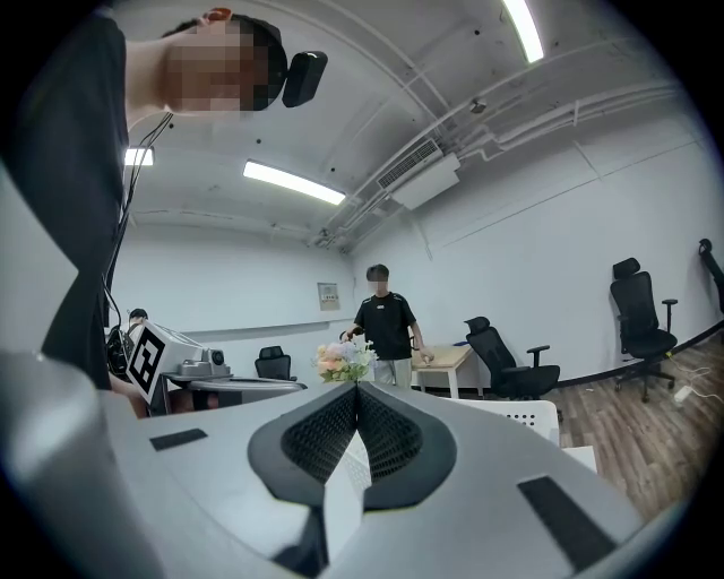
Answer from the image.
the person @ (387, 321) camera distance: 165cm
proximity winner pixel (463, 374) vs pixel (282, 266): Pixel (463, 374)
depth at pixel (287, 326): 270cm
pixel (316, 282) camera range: 321cm
